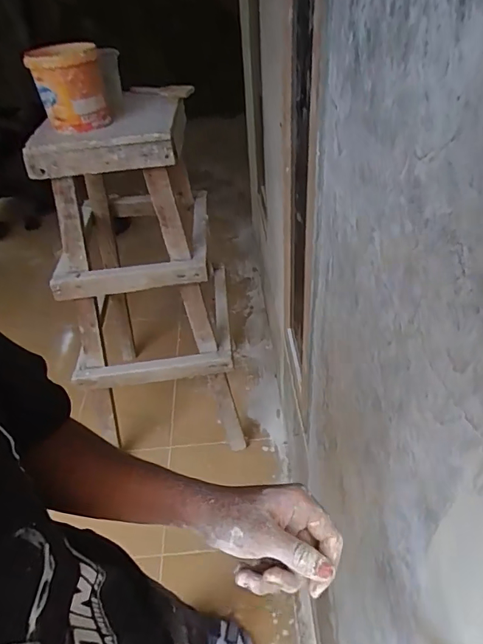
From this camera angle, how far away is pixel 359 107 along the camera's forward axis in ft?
1.425

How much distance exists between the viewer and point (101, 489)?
1.280 feet

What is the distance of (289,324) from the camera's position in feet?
4.122

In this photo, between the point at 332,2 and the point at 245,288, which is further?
the point at 245,288

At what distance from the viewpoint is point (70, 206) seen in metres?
1.037

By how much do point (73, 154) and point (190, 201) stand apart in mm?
457

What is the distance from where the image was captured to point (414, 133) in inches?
12.44

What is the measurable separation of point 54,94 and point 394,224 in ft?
2.717

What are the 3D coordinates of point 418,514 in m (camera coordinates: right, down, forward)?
(0.151, 0.164, 0.373)

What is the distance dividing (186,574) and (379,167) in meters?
1.302

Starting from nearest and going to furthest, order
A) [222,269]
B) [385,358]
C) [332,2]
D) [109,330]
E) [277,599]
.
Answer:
[385,358]
[332,2]
[277,599]
[222,269]
[109,330]

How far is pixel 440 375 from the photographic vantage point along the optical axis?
312 millimetres

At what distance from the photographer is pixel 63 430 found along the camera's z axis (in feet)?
1.392

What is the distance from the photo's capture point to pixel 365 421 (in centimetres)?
52.7

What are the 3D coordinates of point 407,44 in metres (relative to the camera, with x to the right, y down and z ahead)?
(0.119, -0.198, 0.313)

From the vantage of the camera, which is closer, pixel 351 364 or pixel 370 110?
pixel 370 110

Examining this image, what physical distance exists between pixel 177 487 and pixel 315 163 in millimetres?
511

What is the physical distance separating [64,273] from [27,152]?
0.294 meters

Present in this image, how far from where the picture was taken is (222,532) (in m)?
0.332

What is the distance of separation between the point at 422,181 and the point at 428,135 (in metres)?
0.030

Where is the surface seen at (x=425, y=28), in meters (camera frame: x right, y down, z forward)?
(0.121, -0.193, 0.288)

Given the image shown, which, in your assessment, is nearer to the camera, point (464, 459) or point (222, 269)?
point (464, 459)

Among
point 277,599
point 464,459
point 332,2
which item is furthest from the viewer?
point 277,599
